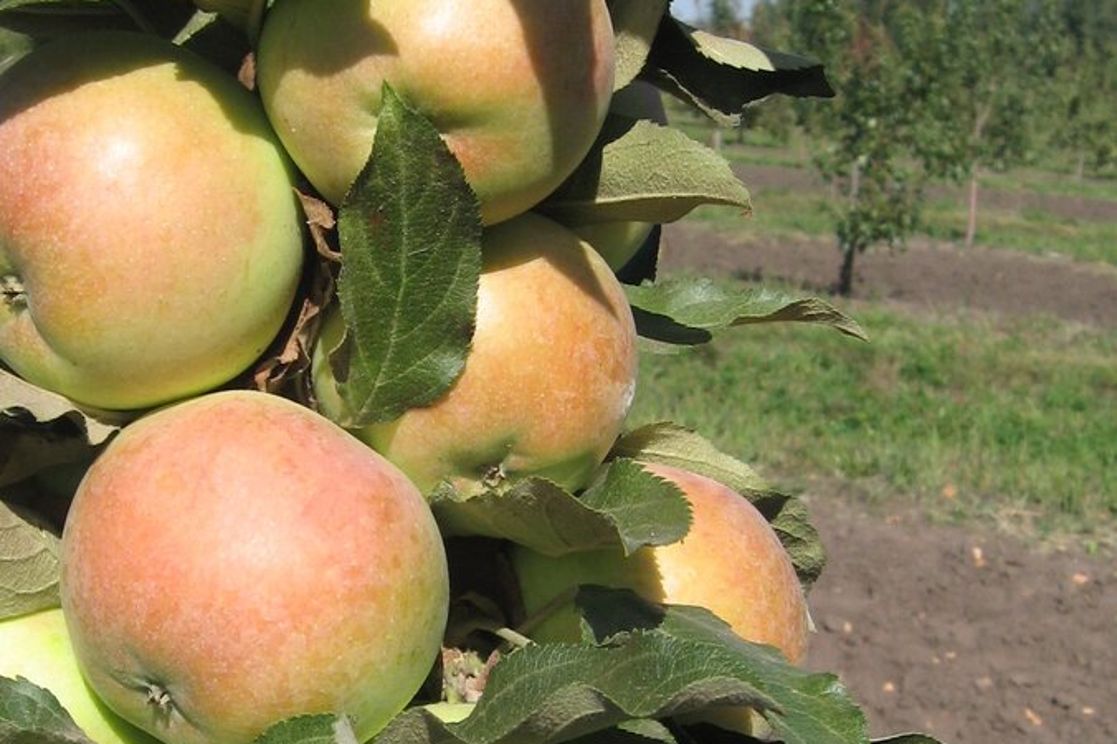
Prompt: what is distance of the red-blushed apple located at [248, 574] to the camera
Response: 0.491 meters

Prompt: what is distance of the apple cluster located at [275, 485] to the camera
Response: 0.497 meters

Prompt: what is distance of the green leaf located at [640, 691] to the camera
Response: 0.473 meters

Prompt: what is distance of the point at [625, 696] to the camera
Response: 0.474 meters

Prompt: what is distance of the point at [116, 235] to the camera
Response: 0.509 meters

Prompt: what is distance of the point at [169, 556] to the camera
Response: 0.494 meters

